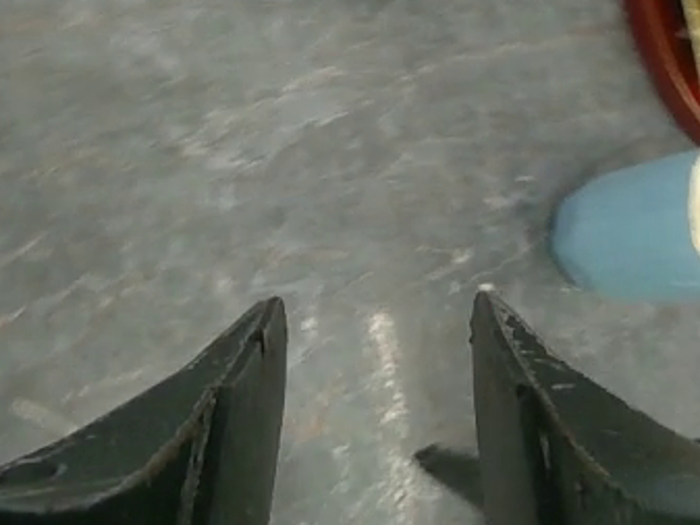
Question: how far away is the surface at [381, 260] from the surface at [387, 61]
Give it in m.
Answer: It's about 0.112 m.

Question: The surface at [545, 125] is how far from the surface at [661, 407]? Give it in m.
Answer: They're about 0.204 m apart.

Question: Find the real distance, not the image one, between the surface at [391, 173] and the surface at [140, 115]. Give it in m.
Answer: About 0.139 m.

